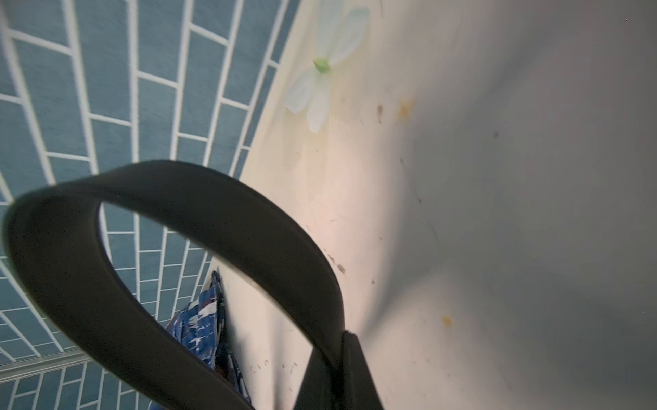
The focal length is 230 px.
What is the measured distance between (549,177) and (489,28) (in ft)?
0.190

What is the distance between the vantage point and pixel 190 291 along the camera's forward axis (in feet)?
2.089

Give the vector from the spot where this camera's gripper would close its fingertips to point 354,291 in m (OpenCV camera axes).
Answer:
(0.014, -0.005, 0.044)

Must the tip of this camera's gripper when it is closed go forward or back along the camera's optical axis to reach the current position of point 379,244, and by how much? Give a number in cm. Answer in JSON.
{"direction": "forward", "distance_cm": 3.1}

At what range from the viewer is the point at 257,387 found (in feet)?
0.831

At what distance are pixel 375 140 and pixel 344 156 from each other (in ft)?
0.093

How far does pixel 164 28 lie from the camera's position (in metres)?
0.219

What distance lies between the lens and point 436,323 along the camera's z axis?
0.320 feet

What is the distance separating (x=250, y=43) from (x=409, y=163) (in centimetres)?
23.5

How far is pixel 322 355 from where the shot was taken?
7.1cm

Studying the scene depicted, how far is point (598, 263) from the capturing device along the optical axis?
64mm

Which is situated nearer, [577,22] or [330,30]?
[577,22]

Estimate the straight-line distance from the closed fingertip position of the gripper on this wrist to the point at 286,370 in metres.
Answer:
0.135

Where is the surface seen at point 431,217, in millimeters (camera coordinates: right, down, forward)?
(45, 3, 103)

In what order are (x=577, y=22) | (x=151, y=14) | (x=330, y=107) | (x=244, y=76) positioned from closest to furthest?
1. (x=577, y=22)
2. (x=330, y=107)
3. (x=151, y=14)
4. (x=244, y=76)

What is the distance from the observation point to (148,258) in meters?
0.469

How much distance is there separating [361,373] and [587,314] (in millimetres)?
66

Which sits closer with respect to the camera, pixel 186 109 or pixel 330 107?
pixel 330 107

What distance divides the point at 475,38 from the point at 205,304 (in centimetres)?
45.0

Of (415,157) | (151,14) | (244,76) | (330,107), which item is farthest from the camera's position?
(244,76)

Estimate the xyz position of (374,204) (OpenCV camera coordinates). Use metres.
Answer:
(0.025, -0.003, 0.131)

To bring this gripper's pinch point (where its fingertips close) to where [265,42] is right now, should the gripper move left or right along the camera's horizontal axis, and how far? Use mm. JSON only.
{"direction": "left", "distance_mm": 72}

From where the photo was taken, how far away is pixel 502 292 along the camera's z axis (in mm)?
81

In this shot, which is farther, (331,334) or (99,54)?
(99,54)

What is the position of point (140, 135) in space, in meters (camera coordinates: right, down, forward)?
(-0.240, -0.089, 0.291)

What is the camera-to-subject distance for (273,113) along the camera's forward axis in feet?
0.851
